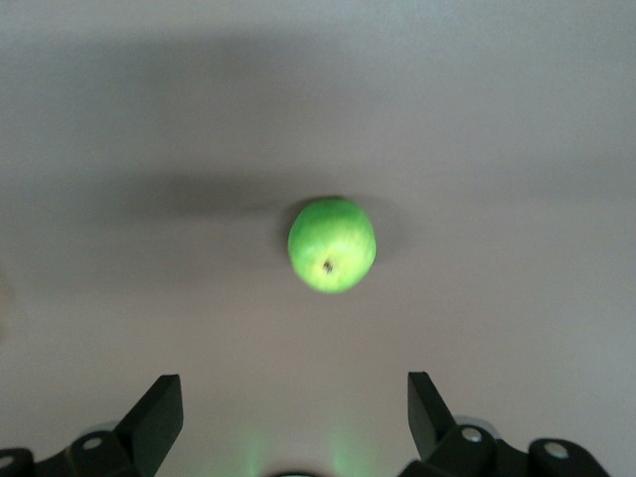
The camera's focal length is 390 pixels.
left/right + up/down from the gripper axis to the apple near (332, 238)
[cm] Number only. Positive means right and up. -> [+2.2, +4.3]
How far does the hand have to reach forward to get level with the apple near (332, 238), in cm? Number only. -> 16.3
